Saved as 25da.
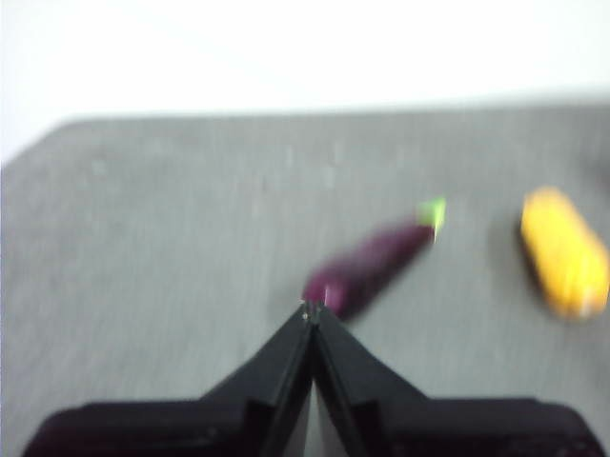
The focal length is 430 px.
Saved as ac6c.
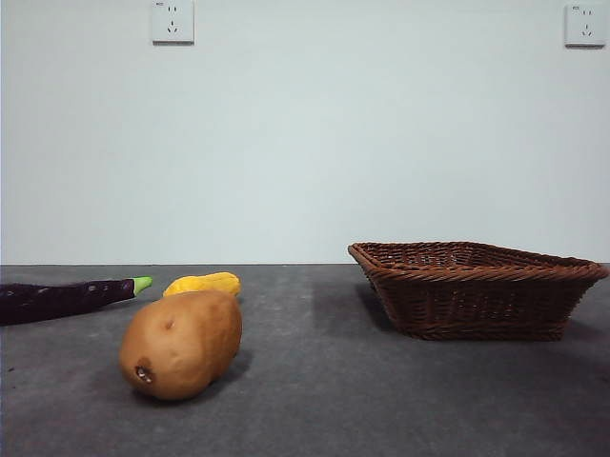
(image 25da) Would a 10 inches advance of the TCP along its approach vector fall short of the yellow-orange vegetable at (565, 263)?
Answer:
No.
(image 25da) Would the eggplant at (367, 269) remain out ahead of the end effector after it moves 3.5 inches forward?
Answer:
Yes.
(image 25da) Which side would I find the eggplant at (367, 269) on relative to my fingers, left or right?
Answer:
right
